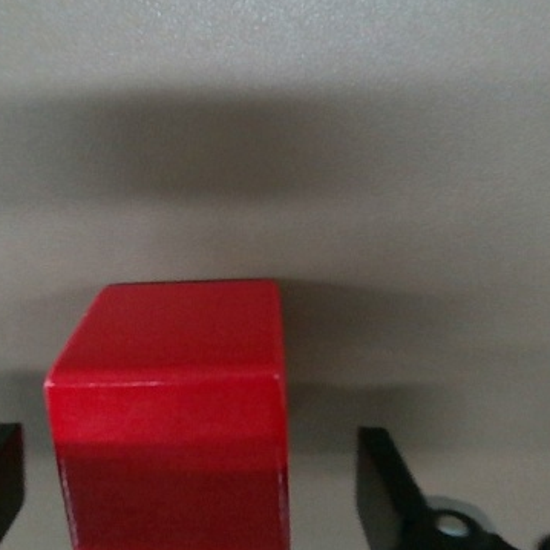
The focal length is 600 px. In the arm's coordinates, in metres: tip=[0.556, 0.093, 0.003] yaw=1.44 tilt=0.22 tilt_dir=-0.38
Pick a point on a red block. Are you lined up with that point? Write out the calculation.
Red block: at (173, 435)
Where the gripper would land: (191, 442)
Offset right in the picture ~ 0.001 m
Offset up in the picture ~ 0.029 m
Picture right, in the arm's axes = (cos(yaw), sin(yaw)) = (cos(1.44), sin(1.44)) = (0.130, 0.991)
Picture up, in the arm's axes = (-sin(yaw), cos(yaw)) = (-0.991, 0.130)
Move = offset right * picture right + offset up * picture up = 0.001 * (0.130, 0.991) + 0.029 * (-0.991, 0.130) = (-0.029, 0.005) m
New position = tip + move = (0.556, 0.093) + (-0.029, 0.005) = (0.527, 0.098) m
Length of the move = sqrt((-0.029)**2 + 0.005**2) = 0.029 m
Lined up (within 0.02 m)? 0.029 >= 0.02, so no
